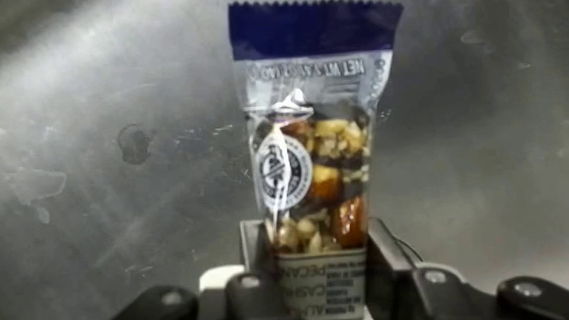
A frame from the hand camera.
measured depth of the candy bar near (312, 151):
0.14 metres
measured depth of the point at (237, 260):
0.34 metres
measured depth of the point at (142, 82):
0.30 metres
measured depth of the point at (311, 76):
0.14 metres
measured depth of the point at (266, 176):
0.15 metres
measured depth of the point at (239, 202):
0.33 metres
